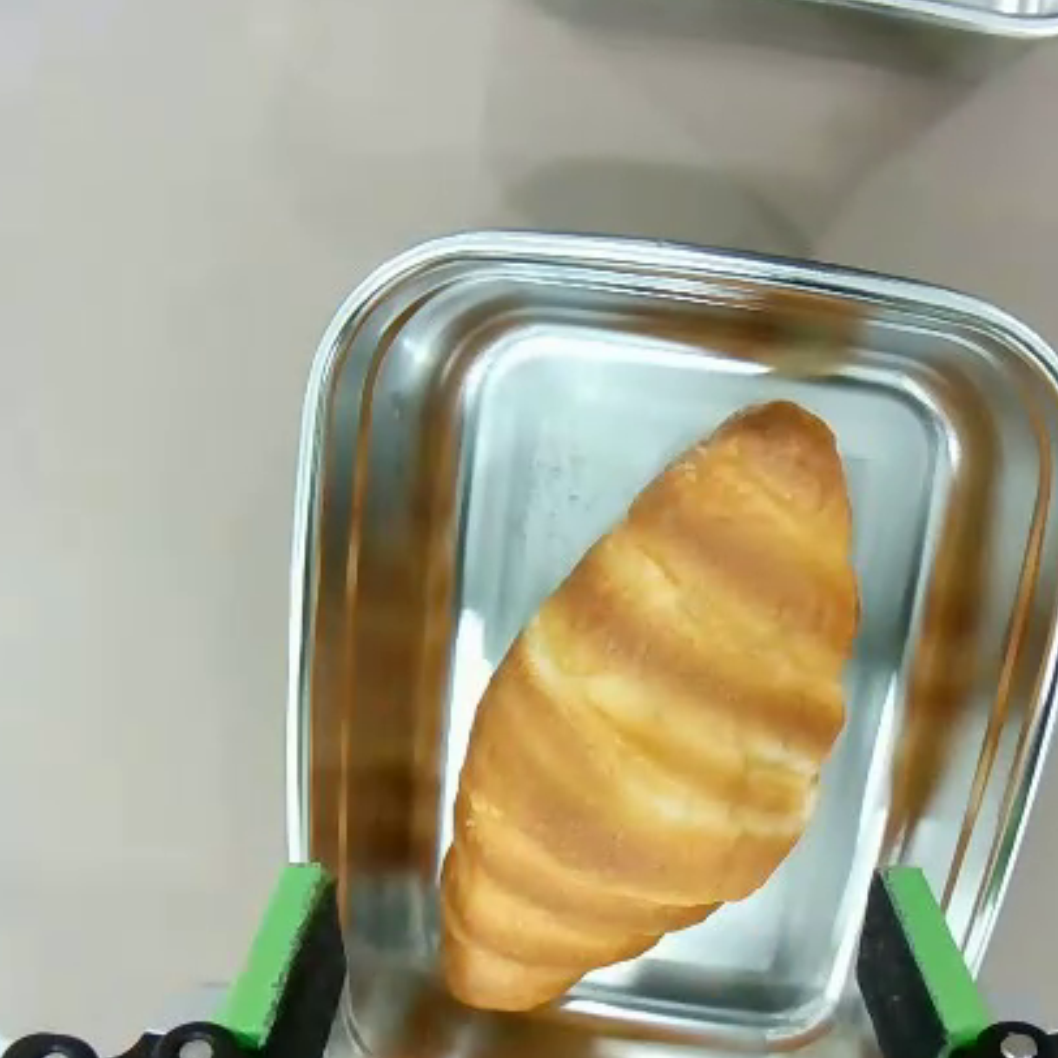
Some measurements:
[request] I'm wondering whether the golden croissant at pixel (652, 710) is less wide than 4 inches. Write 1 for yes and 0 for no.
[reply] 1
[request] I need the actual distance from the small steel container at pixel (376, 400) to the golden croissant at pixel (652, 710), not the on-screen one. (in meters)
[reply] 0.073 meters
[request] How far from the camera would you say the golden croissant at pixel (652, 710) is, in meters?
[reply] 0.164 meters
